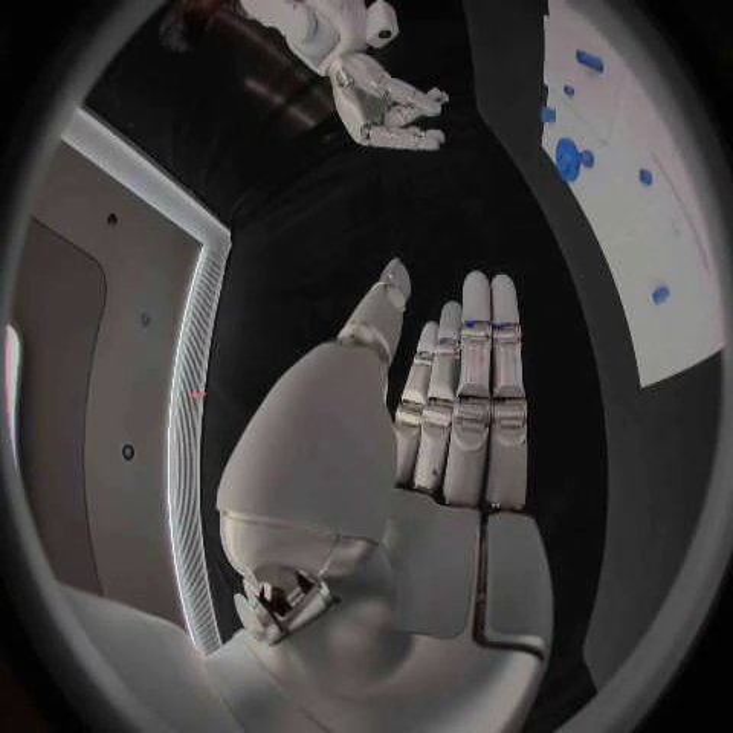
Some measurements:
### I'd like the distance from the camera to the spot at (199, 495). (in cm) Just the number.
89.9

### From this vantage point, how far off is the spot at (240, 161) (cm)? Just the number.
89.6

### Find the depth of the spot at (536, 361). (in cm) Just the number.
45.2

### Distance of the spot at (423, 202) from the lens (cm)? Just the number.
72.9

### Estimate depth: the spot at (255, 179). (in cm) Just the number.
102.7

